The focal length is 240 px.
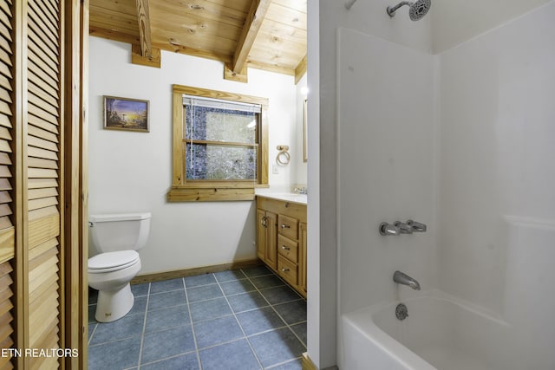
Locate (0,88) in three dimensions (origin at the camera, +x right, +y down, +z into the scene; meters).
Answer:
(-0.66, -0.23, 0.56)

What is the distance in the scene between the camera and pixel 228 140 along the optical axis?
8.79 ft

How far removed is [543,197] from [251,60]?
267cm

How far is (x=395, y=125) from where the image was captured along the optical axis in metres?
1.23

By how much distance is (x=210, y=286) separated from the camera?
7.40ft

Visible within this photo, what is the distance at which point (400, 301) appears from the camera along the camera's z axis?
4.02 feet

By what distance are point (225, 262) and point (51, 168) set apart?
209 cm

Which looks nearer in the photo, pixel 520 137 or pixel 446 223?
pixel 520 137

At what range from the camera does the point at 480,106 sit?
4.08ft

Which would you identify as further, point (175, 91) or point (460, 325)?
point (175, 91)

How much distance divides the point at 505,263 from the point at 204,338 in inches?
67.6

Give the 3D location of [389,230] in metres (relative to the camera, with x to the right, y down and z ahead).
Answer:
(0.55, 0.22, 1.16)

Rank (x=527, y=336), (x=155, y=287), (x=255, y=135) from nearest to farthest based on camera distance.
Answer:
(x=527, y=336) < (x=155, y=287) < (x=255, y=135)

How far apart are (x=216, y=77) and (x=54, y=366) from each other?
8.36 ft

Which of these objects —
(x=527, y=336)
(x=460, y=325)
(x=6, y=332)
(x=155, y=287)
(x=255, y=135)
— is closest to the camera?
(x=6, y=332)

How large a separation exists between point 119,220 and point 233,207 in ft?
3.54

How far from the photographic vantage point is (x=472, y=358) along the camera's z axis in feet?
3.88

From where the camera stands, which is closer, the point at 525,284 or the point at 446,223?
the point at 525,284

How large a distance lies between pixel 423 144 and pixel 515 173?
411 mm

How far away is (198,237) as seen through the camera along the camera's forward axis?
254 centimetres

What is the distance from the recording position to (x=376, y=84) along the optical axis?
3.86 feet

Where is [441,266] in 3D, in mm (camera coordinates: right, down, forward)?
(957, 475, 1380)

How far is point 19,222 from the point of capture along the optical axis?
24.4 inches
